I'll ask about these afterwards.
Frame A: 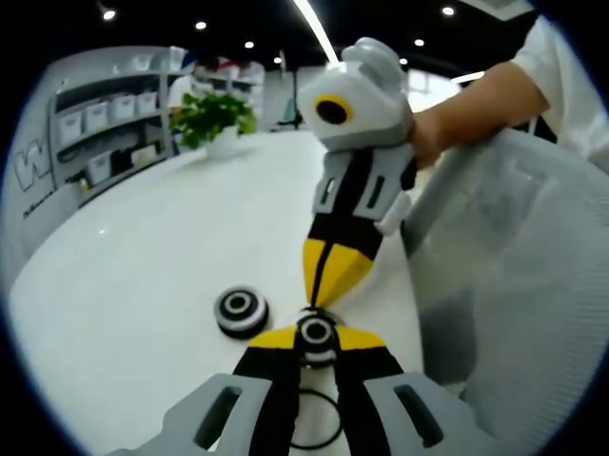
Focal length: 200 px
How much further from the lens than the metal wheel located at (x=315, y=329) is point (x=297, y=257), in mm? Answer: Looks like 91mm.
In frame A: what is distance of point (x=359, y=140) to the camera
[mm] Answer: Around 130mm.
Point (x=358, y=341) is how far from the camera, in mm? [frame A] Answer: It's about 85mm away.
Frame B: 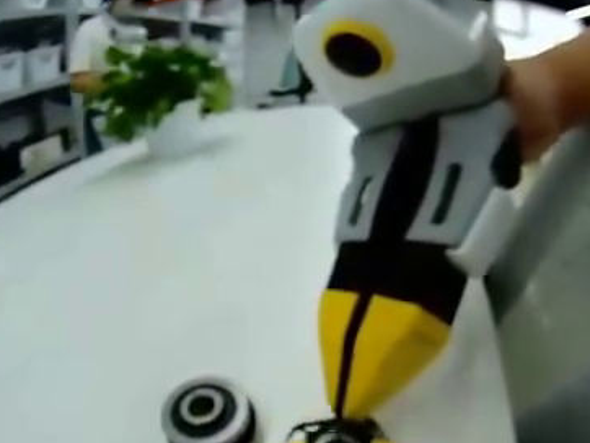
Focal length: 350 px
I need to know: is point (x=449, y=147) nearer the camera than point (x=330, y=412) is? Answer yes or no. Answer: yes
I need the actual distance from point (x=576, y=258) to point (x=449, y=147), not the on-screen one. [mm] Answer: Looks like 144mm.
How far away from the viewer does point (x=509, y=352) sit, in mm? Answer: Around 186mm.
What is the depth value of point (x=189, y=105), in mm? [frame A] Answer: About 571mm from the camera.
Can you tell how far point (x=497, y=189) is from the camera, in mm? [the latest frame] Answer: It's about 101mm away.
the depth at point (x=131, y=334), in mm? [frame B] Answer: Approximately 212mm.
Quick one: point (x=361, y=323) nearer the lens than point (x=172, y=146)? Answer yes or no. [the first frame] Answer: yes
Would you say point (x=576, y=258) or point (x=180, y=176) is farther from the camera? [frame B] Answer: Point (x=180, y=176), by depth.
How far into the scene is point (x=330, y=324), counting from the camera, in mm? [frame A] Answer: Close to 127mm.
